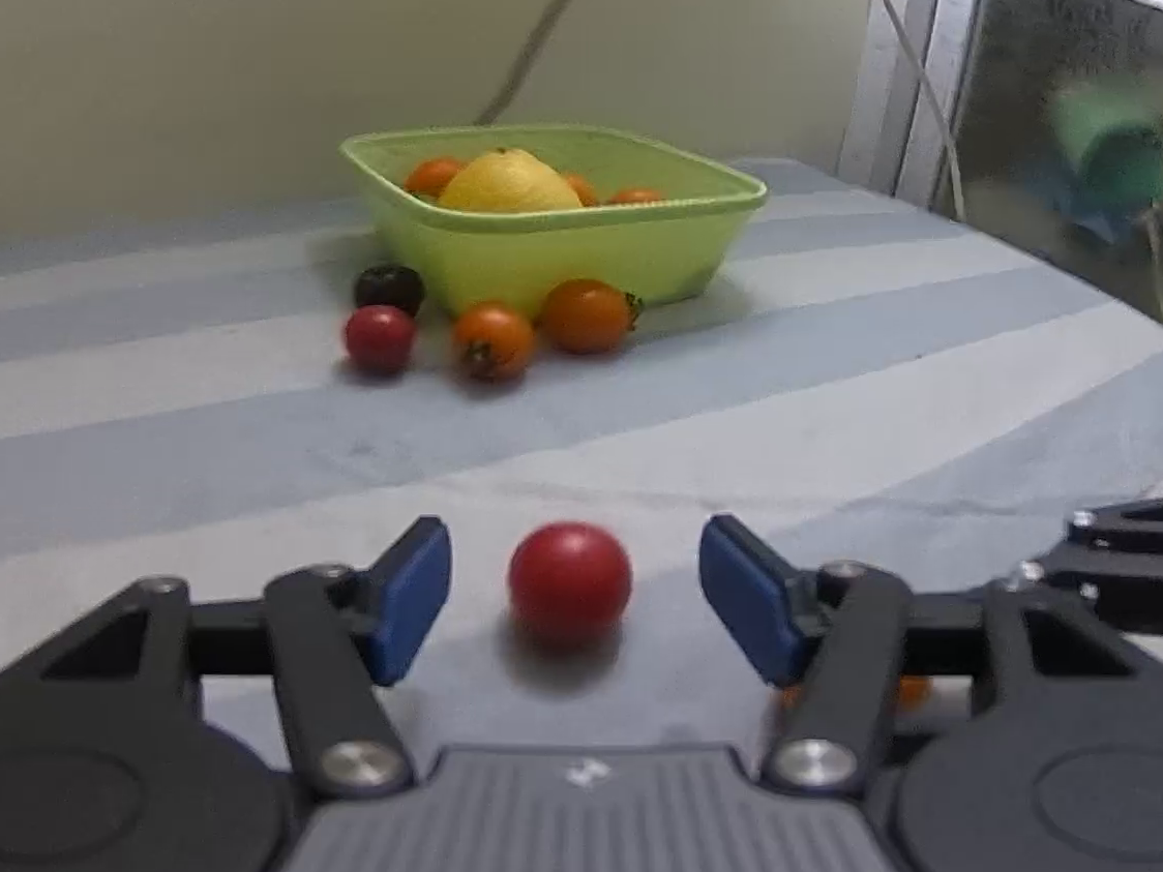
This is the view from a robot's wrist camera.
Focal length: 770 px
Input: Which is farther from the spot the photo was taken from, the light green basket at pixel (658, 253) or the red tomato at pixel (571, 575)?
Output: The light green basket is further away.
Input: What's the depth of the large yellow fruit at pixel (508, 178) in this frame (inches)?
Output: Looks like 12.7 in.
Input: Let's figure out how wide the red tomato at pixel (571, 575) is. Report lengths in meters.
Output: About 0.029 m.
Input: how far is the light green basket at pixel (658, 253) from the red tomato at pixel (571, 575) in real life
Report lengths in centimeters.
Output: They're about 19.4 cm apart.
